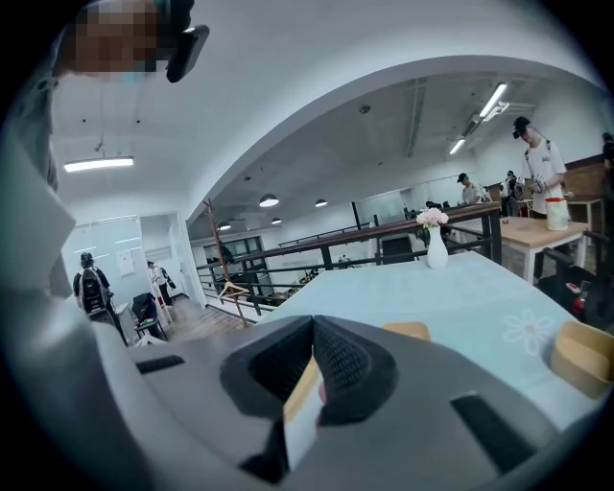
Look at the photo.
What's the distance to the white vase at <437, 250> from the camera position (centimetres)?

About 55.1 centimetres.

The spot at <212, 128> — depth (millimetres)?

1767 millimetres from the camera.

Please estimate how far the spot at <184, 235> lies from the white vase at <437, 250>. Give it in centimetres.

Around 408.6 centimetres, point to point.

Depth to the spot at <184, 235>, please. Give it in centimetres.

That's 265.4 centimetres.

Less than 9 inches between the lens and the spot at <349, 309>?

No

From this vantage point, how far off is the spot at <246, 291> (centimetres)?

It's 140.4 centimetres away.

